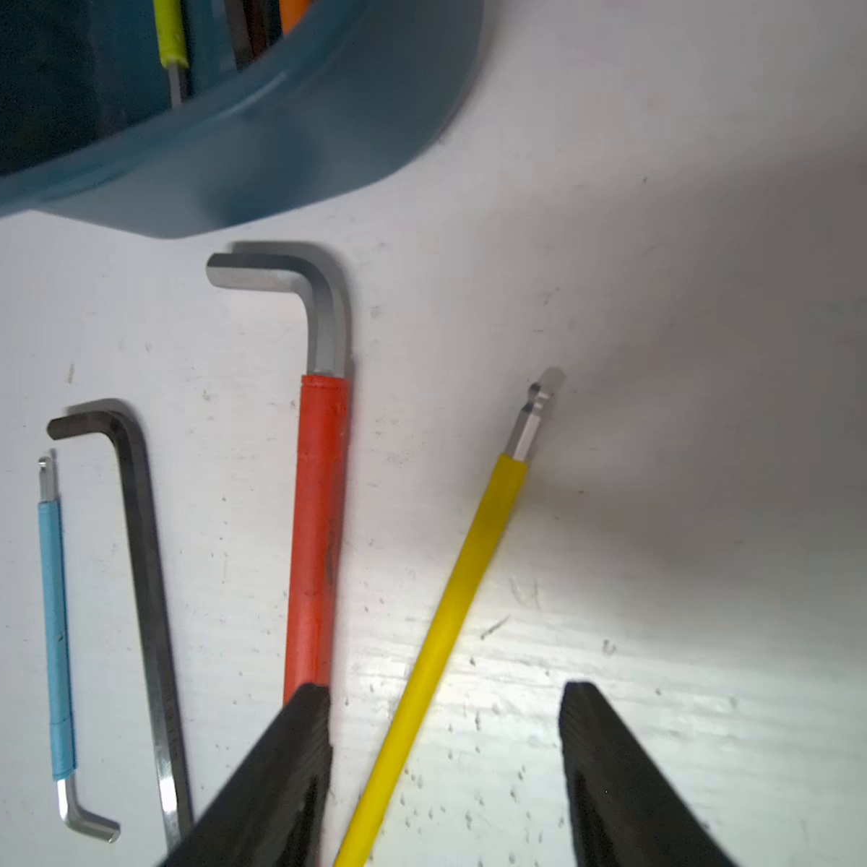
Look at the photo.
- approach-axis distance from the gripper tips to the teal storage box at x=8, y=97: 0.11 m
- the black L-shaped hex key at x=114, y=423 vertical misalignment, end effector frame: up by 0.01 m
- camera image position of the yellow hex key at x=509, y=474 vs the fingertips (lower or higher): higher
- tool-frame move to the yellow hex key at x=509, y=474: right by 0.02 m; up by 0.02 m; forward by 0.05 m
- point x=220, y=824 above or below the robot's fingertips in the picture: below
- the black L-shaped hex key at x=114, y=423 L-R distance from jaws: left by 0.12 m
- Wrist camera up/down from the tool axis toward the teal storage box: up
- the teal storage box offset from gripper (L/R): left by 0.13 m
